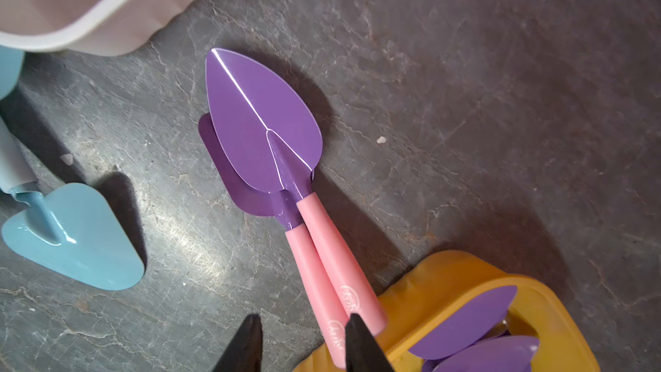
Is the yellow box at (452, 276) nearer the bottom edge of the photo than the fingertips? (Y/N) N.
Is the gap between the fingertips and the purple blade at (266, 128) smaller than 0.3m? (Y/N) Y.
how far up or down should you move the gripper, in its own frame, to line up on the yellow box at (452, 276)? Down by 0.049m.
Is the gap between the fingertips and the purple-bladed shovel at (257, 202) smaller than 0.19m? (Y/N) Y.
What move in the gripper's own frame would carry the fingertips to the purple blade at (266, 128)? Left by 0.027m, up by 0.041m, forward by 0.123m.
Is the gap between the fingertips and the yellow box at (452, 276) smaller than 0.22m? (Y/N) Y.
